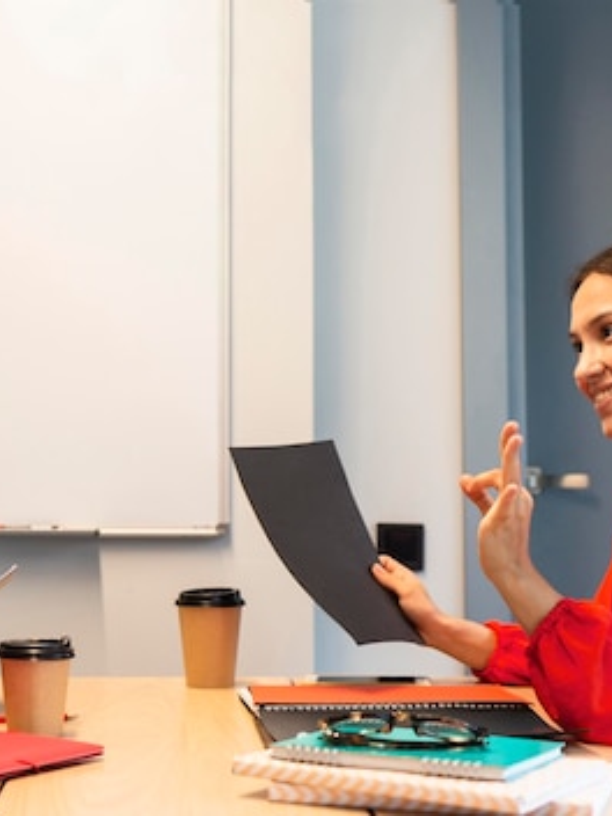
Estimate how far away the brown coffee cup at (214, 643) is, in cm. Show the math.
Edges: (210, 587), (210, 688)
Actual size ≈ 13.2 cm
Size in the image = 688 − 587 = 101 px
Focal length ≈ 1490 px
Depth = focal length × actual size / size in the image = 1490 × 13.2 / 101 = 194.7 cm
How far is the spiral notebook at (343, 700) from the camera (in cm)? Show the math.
Edges: (252, 712), (534, 708)
Actual size ≈ 31.4 cm
Size in the image = √((534 − 252)² + (712 − 708)²) = 282 px
Depth = focal length × actual size / size in the image = 1490 × 31.4 / 282 = 165.9 cm
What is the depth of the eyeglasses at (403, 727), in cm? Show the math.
Edges: (320, 727), (487, 732)
Actual size ≈ 14.4 cm
Size in the image = √((487 − 320)² + (732 − 727)²) = 167 px
Depth = focal length × actual size / size in the image = 1490 × 14.4 / 167 = 128.5 cm
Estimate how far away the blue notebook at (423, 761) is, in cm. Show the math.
Edges: (267, 750), (562, 756)
Actual size ≈ 24.4 cm
Size in the image = √((562 − 267)² + (756 − 750)²) = 295 px
Depth = focal length × actual size / size in the image = 1490 × 24.4 / 295 = 123.2 cm
